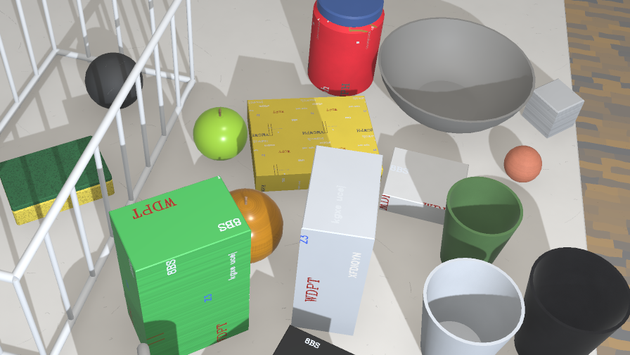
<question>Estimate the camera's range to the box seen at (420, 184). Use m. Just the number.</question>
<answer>0.860</answer>
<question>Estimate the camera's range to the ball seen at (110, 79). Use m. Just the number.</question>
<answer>0.888</answer>
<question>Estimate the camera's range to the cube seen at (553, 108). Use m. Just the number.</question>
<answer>0.932</answer>
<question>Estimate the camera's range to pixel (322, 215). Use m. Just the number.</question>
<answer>0.653</answer>
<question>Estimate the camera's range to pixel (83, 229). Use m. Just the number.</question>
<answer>0.714</answer>
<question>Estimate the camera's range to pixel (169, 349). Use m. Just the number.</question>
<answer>0.708</answer>
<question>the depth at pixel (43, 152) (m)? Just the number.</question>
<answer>0.844</answer>
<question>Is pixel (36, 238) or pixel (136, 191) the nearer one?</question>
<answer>pixel (36, 238)</answer>
